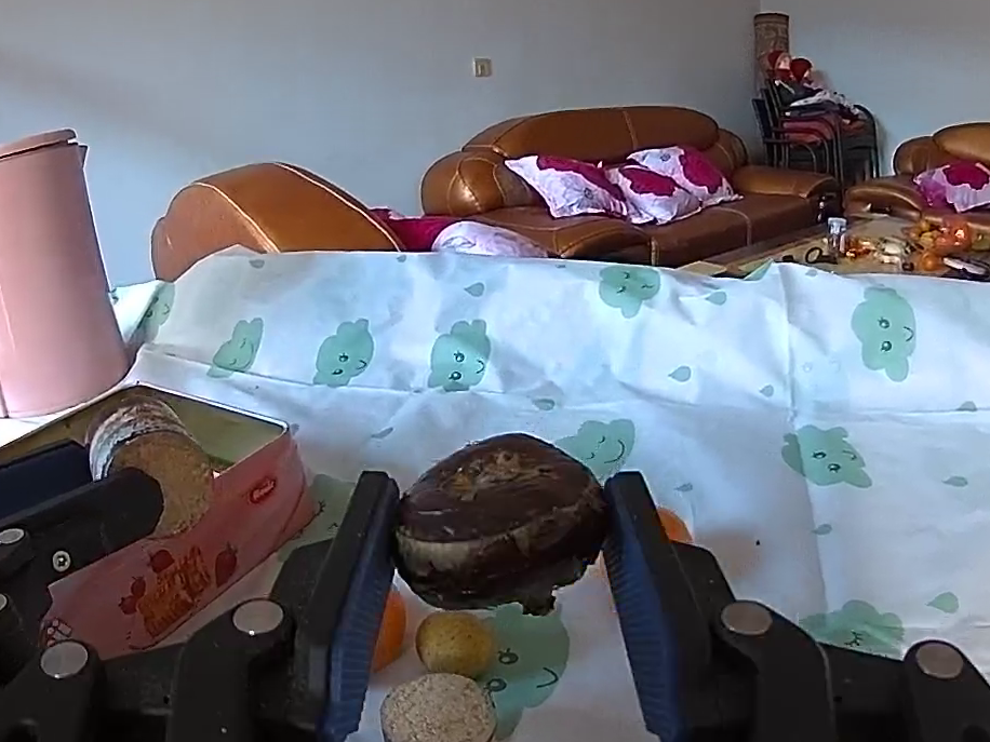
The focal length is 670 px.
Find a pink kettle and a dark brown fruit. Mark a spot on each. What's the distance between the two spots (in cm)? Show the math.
Pink kettle: at (45, 348), depth ≈ 43.0 cm
Dark brown fruit: at (508, 518), depth ≈ 10.3 cm
Gap across the image ≈ 35.1 cm
Depth gap = 43.0 - 10.3 = 32.7 cm
Straight-line distance = √(gap across the image² + depth gap²) = √(35.1² + 32.7²) = 48.0 cm
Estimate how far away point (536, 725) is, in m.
0.183
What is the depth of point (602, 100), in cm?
342.8
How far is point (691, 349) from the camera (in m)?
0.406
